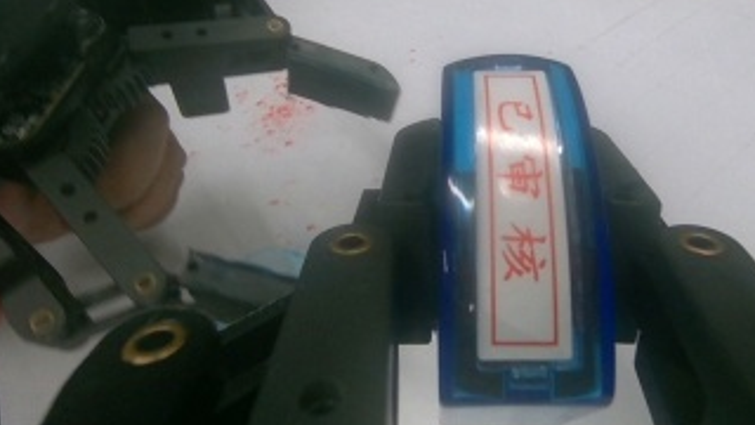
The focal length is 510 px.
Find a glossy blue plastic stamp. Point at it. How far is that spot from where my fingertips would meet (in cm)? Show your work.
Where the fingertips would meet: pixel (495, 178), depth ≈ 11.2 cm
Glossy blue plastic stamp: pixel (527, 348), depth ≈ 7.3 cm
Ahead = object depth - fingertip depth = 7.3 - 11.2 = -3.9 cm
Right of the fingertips ≈ 0.2 cm
Down from the fingertips ≈ 2.2 cm
Distance = sqrt(ahead^2 + right^2 + down^2) = sqrt((-3.9)^2 + 0.2^2 + 2.2^2) = 4.5 cm
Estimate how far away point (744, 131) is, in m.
0.268
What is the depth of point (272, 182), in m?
0.278
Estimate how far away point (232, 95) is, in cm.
34.1
